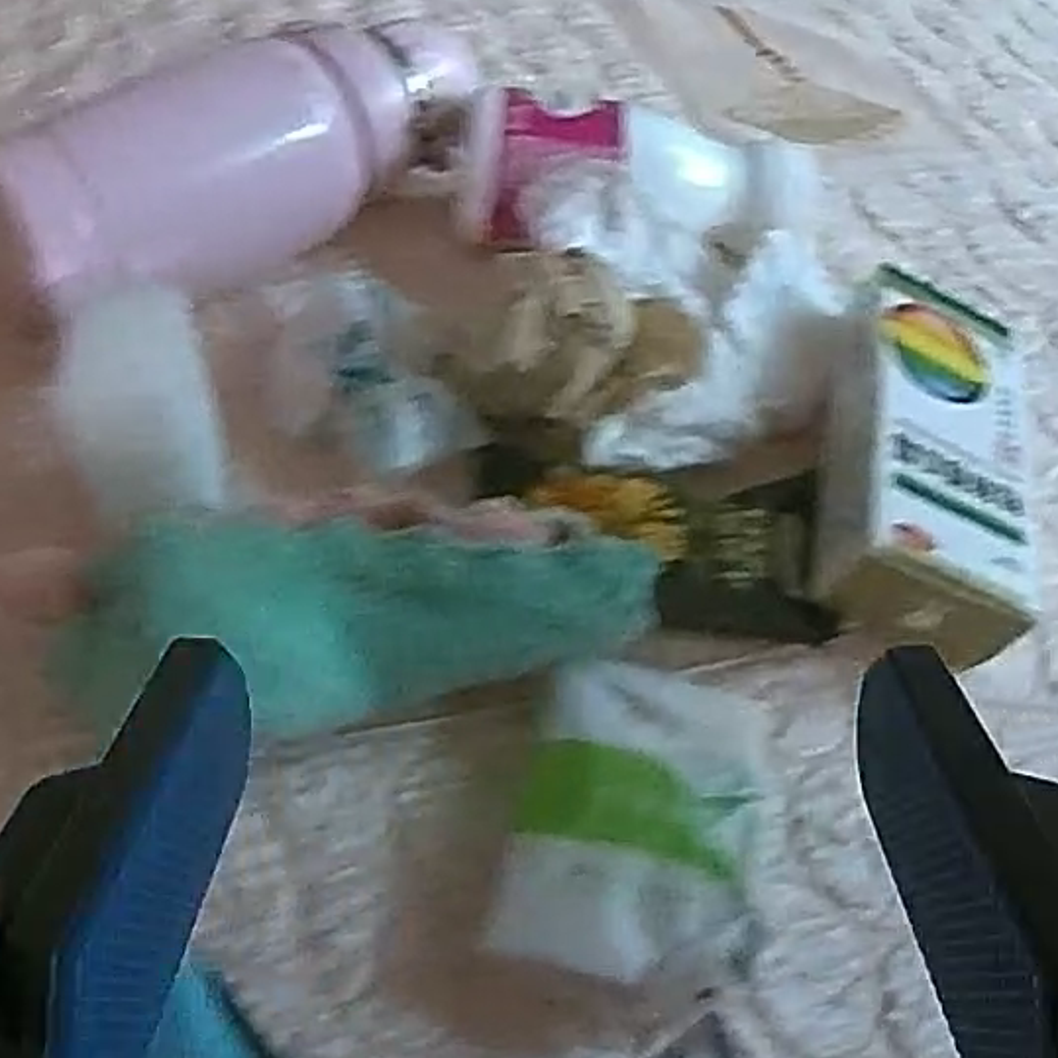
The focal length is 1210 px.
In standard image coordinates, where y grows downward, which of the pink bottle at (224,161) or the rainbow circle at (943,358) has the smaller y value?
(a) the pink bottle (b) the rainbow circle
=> a
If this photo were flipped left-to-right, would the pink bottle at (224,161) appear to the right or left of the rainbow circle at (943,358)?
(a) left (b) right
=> b
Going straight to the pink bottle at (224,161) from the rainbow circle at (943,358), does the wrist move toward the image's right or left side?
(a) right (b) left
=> b
